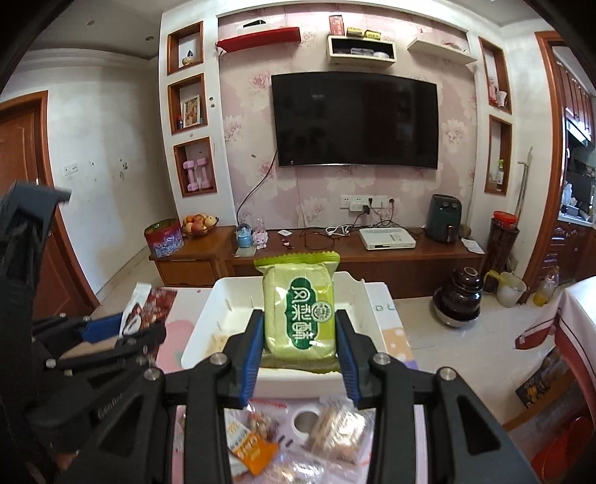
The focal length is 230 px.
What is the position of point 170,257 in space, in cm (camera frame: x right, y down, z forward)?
(-76.0, 0.7, 119.7)

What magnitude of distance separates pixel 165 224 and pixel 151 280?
0.968 metres

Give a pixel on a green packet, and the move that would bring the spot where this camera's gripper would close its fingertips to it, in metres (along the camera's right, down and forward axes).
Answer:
(300, 309), offset (0.000, -0.009, -0.015)

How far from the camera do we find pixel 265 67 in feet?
3.520

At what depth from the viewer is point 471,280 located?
3.405ft

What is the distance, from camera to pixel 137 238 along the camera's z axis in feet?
7.085

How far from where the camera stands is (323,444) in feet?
0.723

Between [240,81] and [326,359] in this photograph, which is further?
[240,81]

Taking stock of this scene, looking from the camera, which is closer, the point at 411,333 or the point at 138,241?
the point at 411,333

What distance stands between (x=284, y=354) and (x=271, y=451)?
224 mm

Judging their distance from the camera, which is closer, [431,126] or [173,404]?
[173,404]

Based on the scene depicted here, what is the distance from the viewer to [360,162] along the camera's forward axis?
4.325 feet

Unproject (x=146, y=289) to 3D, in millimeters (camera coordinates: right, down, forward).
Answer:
(-138, 30, 171)

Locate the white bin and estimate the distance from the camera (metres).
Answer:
(357, 304), 0.468 metres

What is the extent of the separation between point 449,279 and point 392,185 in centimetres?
73.7

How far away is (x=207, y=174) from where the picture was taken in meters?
1.411

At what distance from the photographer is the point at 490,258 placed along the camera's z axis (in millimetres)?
1233

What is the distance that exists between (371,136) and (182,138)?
1.228 meters

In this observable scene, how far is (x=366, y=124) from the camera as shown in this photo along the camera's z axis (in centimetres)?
118.7
